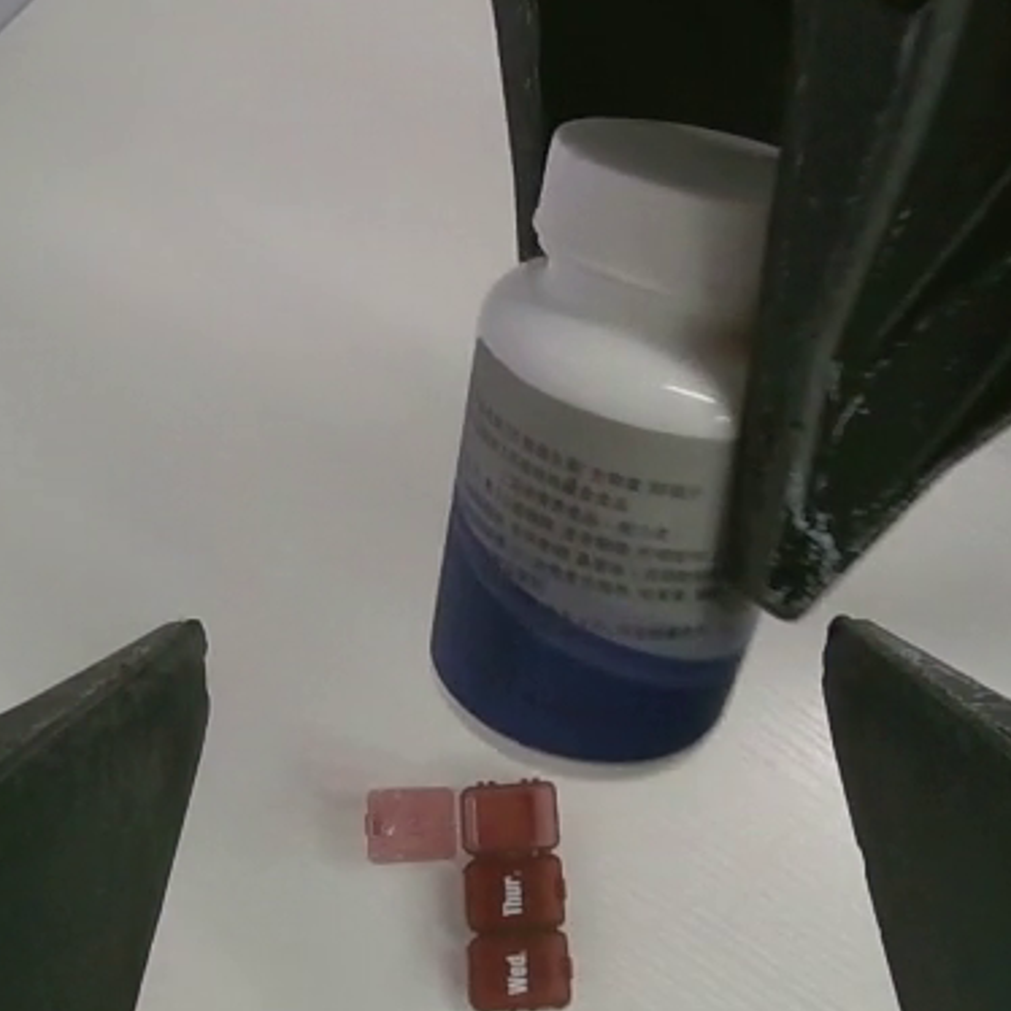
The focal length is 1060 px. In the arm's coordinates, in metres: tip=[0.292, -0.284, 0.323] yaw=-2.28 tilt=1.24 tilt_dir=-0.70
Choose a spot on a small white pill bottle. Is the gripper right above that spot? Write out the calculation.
Small white pill bottle: pixel (587, 639)
Where the gripper would land: (515, 646)
Error right in the picture ~ 0.010 m
Error up in the picture ~ 0.001 m
Picture right, in the arm's axes = (cos(yaw), sin(yaw)) = (cos(-2.28), sin(-2.28)) = (-0.651, -0.759)
Picture up, in the arm's axes = (-sin(yaw), cos(yaw)) = (0.759, -0.651)
Move = error right * picture right + error up * picture up = 0.010 * (-0.651, -0.759) + 0.001 * (0.759, -0.651) = (-0.006, -0.008) m
New position = tip + move = (0.292, -0.284) + (-0.006, -0.008) = (0.286, -0.292) m
Distance to move = sqrt((-0.006)**2 + (-0.008)**2) = 0.010 m
Lined up (within 0.02 m)? 0.010 < 0.02, so yes
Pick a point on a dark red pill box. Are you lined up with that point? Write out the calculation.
Dark red pill box: pixel (504, 815)
Where the gripper would land: (515, 646)
Error right in the picture ~ -0.017 m
Error up in the picture ~ 0.001 m
Picture right, in the arm's axes = (cos(yaw), sin(yaw)) = (cos(-2.28), sin(-2.28)) = (-0.651, -0.759)
Picture up, in the arm's axes = (-sin(yaw), cos(yaw)) = (0.759, -0.651)
Move = error right * picture right + error up * picture up = -0.017 * (-0.651, -0.759) + 0.001 * (0.759, -0.651) = (0.012, 0.012) m
New position = tip + move = (0.292, -0.284) + (0.012, 0.012) = (0.304, -0.272) m
Distance to move = sqrt(0.012**2 + 0.012**2) = 0.017 m
Lined up (within 0.02 m)? 0.017 < 0.02, so yes
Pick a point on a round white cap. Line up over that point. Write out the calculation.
Round white cap: pixel (660, 206)
Where the gripper would land: (515, 646)
Error right in the picture ~ 0.019 m
Error up in the picture ~ 0.042 m
Picture right, in the arm's axes = (cos(yaw), sin(yaw)) = (cos(-2.28), sin(-2.28)) = (-0.651, -0.759)
Picture up, in the arm's axes = (-sin(yaw), cos(yaw)) = (0.759, -0.651)
Move = error right * picture right + error up * picture up = 0.019 * (-0.651, -0.759) + 0.042 * (0.759, -0.651) = (0.020, -0.042) m
New position = tip + move = (0.292, -0.284) + (0.020, -0.042) = (0.312, -0.326) m
Distance to move = sqrt(0.020**2 + (-0.042)**2) = 0.047 m
Lined up to begin with (within 0.02 m)? 0.047 >= 0.02, so no
